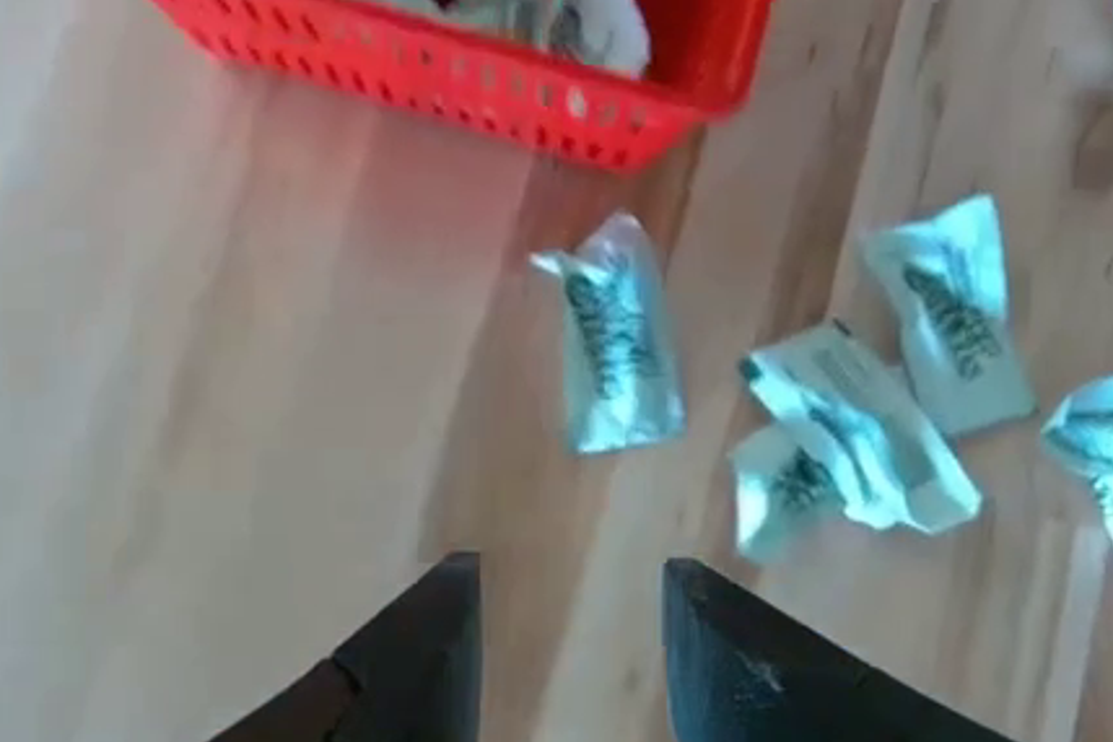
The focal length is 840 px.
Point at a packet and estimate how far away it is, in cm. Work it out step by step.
Location: (935, 263)
Endpoints: (926, 223), (998, 420)
Size in the image = sqrt((998 - 926)^2 + (420 - 223)^2) = 210 px
Actual size ≈ 5.7 cm
Depth = focal length * actual size / size in the image = 840 * 5.7 / 210 = 22.8 cm
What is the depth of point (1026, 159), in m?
0.239
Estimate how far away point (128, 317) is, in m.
0.221
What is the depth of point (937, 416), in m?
0.222
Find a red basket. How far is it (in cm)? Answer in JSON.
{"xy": [590, 115], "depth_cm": 19.7}
